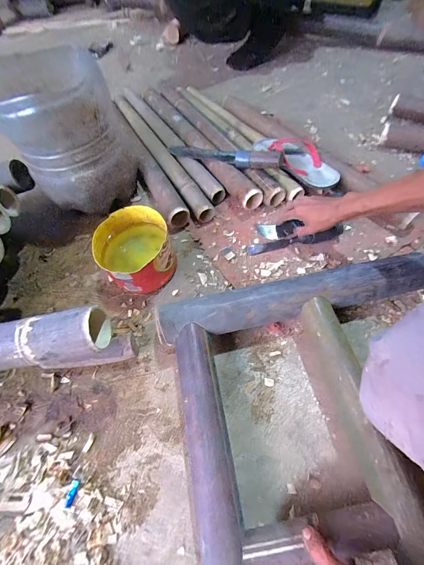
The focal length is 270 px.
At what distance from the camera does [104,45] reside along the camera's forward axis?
3.902ft

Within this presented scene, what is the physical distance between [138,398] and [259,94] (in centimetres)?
92.7

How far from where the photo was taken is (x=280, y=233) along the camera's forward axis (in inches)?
23.92

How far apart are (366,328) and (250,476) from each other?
318 millimetres

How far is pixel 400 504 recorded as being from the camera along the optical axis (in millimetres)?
319

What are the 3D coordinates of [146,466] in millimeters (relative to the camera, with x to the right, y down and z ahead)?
(-100, 281, 419)

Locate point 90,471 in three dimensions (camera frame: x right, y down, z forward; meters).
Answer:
(-0.186, 0.288, 0.418)

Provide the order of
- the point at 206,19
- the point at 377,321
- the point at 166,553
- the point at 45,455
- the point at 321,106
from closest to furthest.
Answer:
the point at 166,553 < the point at 45,455 < the point at 377,321 < the point at 321,106 < the point at 206,19

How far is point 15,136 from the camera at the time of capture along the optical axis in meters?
0.505

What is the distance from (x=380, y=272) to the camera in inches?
18.48

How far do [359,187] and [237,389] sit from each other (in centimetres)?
49.6

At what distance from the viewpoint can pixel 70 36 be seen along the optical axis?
3.826 feet

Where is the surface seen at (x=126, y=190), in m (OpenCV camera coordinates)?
(-0.205, -0.220, 0.654)

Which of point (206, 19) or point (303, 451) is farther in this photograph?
point (206, 19)

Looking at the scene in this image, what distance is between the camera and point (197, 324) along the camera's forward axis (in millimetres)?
451

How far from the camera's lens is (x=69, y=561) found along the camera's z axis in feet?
1.184

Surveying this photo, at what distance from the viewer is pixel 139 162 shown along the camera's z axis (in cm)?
70.1

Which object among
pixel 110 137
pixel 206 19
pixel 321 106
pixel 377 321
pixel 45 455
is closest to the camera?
pixel 45 455

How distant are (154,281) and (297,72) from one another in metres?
0.874

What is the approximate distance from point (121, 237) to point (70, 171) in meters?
0.168

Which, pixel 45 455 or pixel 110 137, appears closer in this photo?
pixel 45 455

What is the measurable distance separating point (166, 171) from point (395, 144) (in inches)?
22.77

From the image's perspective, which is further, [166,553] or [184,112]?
[184,112]
